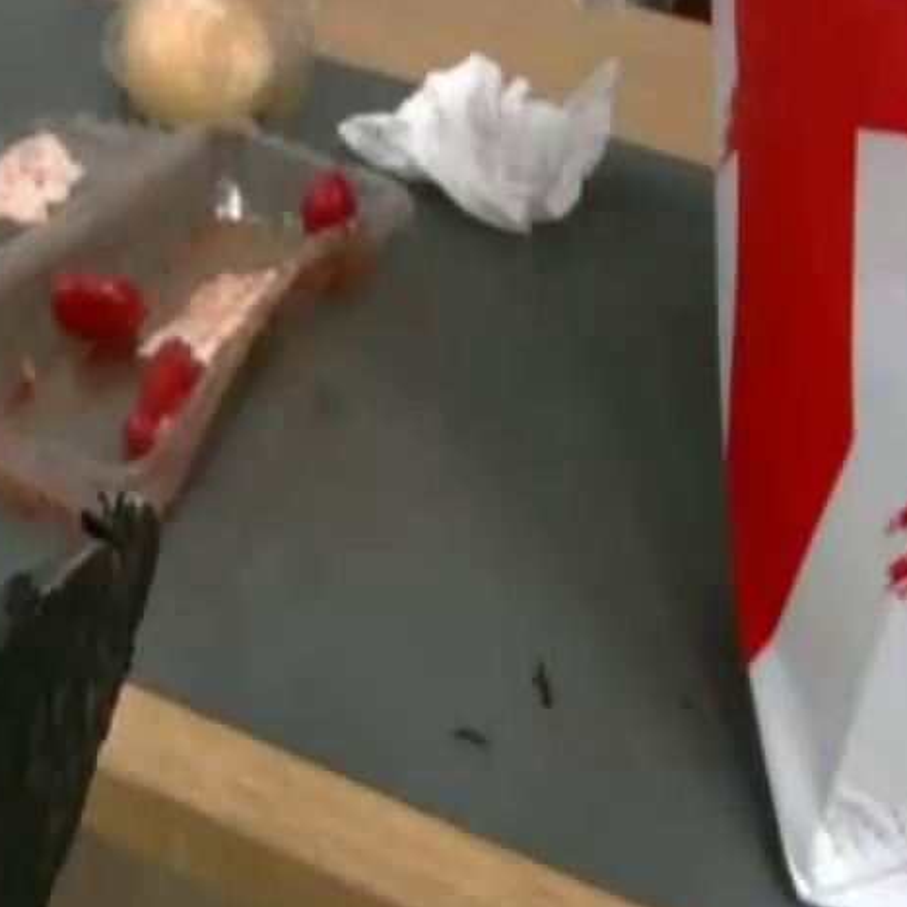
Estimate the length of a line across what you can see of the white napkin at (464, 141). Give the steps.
Physical span ≈ 13.4 cm
Edge pixels: (342, 136), (602, 148)
Span in the image = √((602 − 342)² + (148 − 136)²) = 260 px
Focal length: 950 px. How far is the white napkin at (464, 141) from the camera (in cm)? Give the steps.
Depth = focal length × physical span / span in the image = 950 × 13.4 / 260 = 49.0 cm
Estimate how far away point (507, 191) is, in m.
0.45
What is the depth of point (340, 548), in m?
0.31
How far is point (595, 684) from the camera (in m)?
0.28
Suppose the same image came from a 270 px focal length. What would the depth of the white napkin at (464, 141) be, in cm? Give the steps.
Depth = focal length × physical span / span in the image = 270 × 13.4 / 260 = 13.9 cm
